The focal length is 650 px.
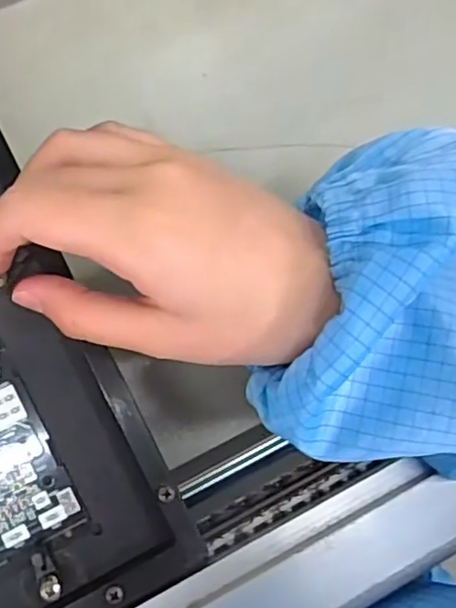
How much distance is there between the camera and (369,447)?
213 millimetres

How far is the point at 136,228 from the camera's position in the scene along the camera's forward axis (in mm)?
183

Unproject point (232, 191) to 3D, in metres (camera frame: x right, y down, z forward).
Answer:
(0.001, -0.035, 0.208)

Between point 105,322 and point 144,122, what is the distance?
201 millimetres

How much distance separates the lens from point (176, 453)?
354mm

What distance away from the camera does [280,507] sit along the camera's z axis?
0.906 ft

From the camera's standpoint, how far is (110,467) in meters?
0.258

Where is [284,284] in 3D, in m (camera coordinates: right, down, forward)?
(0.017, -0.006, 0.203)

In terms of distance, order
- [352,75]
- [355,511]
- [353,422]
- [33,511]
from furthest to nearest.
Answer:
[352,75], [355,511], [33,511], [353,422]

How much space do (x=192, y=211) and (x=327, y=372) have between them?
0.202ft

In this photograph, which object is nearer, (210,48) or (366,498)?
(366,498)

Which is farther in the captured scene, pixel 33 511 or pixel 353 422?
pixel 33 511

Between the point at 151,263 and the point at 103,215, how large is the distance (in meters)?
0.019

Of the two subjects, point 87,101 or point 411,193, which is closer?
point 411,193

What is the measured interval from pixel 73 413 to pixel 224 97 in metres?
0.223

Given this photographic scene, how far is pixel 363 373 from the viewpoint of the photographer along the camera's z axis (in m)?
0.217

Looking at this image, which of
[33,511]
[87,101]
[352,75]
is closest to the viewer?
[33,511]

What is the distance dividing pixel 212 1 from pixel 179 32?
0.029 meters

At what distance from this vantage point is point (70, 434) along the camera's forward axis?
10.06 inches

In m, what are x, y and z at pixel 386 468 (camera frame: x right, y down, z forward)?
(0.068, 0.072, 0.284)

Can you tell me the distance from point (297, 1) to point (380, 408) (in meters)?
0.294

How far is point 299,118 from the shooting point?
39.7 cm

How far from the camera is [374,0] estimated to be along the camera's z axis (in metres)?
0.424
